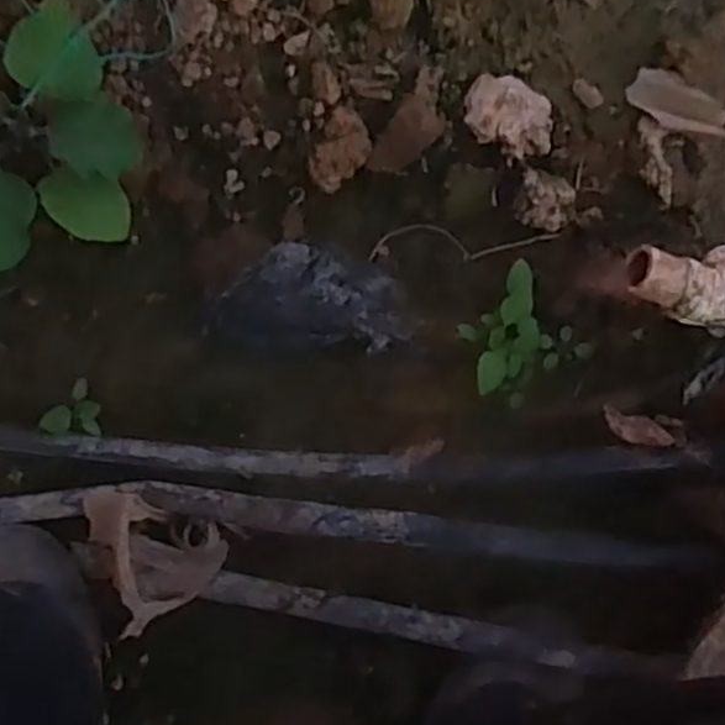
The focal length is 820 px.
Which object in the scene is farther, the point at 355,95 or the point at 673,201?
the point at 673,201

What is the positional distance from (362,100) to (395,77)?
0.03 metres

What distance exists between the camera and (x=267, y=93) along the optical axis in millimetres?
522

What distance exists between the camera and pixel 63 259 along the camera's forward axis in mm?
557

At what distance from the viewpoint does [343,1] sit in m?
0.50

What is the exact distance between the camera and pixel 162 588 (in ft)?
1.78

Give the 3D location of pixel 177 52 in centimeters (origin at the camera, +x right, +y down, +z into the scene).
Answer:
(-11.4, -19.0, 50.8)

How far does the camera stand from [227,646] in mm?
561

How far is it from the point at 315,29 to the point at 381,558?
1.153ft

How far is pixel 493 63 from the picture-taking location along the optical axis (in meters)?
0.54

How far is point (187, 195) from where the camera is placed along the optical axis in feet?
1.81

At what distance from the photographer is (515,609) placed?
22.88 inches

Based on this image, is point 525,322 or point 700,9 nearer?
point 525,322

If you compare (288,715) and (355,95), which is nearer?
(355,95)

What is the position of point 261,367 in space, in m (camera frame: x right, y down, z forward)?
(-0.069, 0.003, 0.556)

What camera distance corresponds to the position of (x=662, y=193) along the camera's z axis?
0.55 m

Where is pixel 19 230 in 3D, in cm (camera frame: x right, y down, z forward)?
(-19.4, -7.5, 46.5)

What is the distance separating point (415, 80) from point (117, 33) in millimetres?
186

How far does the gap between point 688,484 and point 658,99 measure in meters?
0.27

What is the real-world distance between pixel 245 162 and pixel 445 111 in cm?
13.4

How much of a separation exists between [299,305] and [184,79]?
0.519ft
